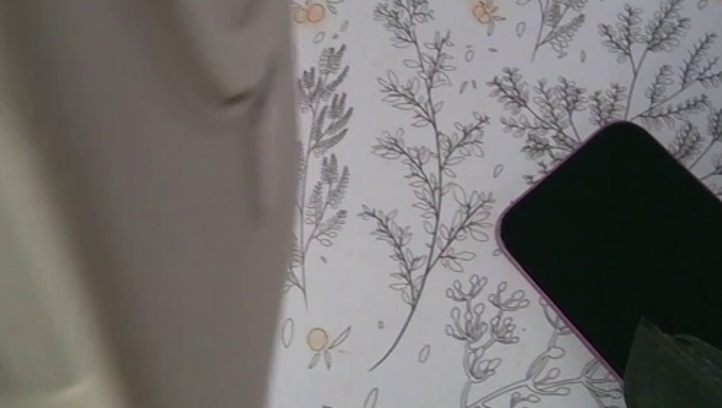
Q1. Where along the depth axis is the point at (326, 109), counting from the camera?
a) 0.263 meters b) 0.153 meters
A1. a)

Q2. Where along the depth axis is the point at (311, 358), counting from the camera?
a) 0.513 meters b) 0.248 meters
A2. b)

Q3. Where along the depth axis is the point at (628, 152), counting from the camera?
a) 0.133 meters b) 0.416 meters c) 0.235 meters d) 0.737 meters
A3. c)

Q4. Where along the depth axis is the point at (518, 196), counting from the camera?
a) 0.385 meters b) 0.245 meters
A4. b)

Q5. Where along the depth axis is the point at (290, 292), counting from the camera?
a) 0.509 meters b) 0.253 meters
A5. b)

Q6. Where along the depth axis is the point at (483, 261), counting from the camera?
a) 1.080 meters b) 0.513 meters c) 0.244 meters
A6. c)

